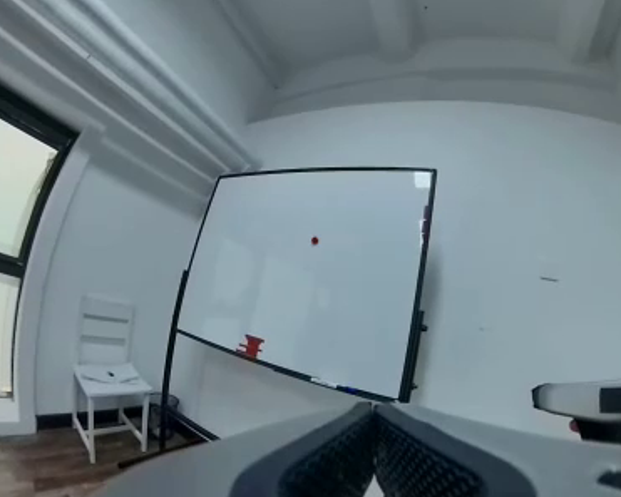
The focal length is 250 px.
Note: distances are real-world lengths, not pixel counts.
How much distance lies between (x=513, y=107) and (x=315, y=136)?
4.466 feet

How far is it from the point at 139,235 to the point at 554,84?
3.352 metres

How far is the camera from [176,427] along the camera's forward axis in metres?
1.543

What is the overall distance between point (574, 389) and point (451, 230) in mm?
1159

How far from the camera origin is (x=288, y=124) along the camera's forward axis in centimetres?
202.8

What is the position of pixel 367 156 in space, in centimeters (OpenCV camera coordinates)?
(33.7, -58.5, 153.8)

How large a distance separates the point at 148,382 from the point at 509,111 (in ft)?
10.178

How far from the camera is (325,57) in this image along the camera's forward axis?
2313 mm

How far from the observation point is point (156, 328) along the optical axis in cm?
178.0

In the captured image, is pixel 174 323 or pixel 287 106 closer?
pixel 174 323

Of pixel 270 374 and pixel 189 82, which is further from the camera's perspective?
pixel 189 82

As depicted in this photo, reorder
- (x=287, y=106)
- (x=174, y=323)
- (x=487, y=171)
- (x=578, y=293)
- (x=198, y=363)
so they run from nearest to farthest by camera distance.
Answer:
(x=578, y=293) → (x=487, y=171) → (x=174, y=323) → (x=198, y=363) → (x=287, y=106)

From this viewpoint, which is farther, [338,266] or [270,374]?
[270,374]

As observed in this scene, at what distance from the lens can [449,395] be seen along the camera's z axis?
883 mm

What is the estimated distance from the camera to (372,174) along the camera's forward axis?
3.524 feet

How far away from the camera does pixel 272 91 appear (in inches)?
100.74

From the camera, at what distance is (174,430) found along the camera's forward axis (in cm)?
152.1

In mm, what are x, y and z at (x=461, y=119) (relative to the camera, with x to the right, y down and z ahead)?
(894, -851, 1345)

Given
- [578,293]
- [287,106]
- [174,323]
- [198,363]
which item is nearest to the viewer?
[578,293]

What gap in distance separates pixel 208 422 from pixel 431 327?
151.8cm

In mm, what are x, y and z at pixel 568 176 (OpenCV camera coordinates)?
(1347, -457, 921)

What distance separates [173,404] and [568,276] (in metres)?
2.503

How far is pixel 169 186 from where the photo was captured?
189.1 cm
